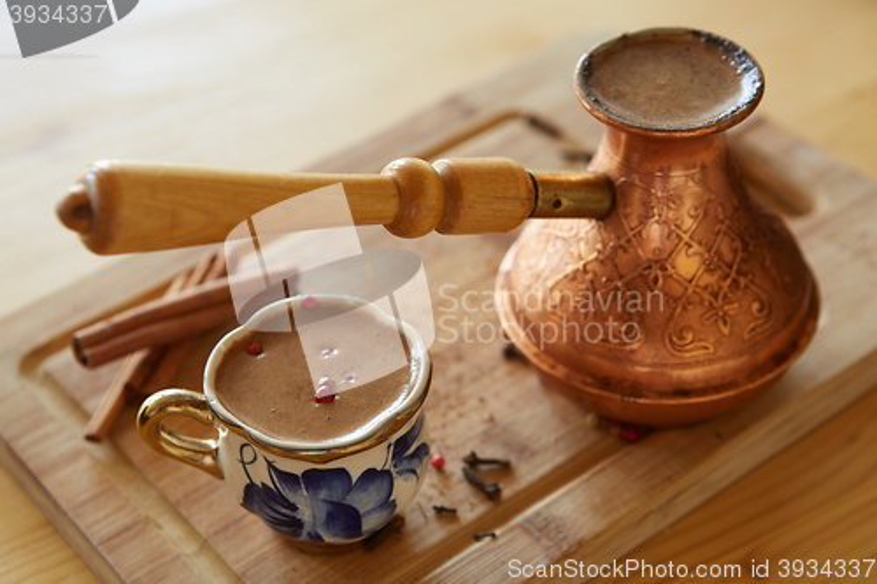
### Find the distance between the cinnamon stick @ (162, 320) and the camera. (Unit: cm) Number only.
49.2

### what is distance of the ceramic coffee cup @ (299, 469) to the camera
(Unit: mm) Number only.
394

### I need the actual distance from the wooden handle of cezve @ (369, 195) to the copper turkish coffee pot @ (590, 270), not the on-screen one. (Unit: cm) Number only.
9.4

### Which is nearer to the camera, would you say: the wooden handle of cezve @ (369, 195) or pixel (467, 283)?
wooden handle of cezve @ (369, 195)

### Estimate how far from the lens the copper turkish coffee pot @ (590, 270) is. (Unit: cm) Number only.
44.0

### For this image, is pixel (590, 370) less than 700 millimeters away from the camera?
yes

